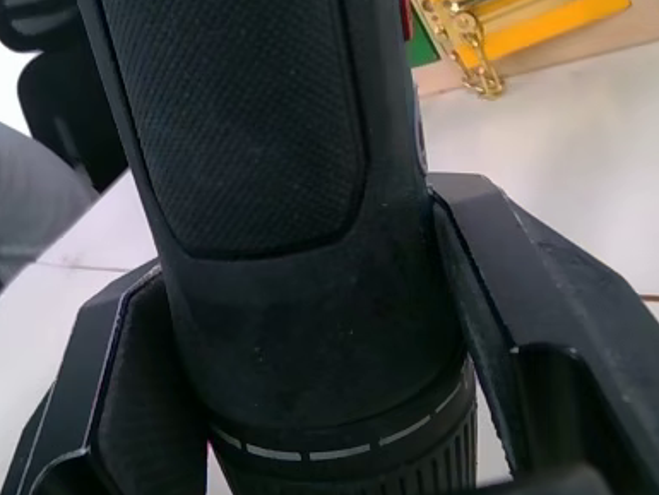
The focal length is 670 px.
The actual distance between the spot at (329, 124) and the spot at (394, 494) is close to 1.8 inches.
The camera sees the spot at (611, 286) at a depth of 2.6 inches.
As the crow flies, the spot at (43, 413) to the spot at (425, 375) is 1.6 inches.
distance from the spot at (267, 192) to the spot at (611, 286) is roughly 1.3 inches
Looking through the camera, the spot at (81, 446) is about 2.3 inches away.
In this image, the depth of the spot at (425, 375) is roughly 3.1 inches.
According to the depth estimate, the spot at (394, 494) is 3.2 inches from the camera.
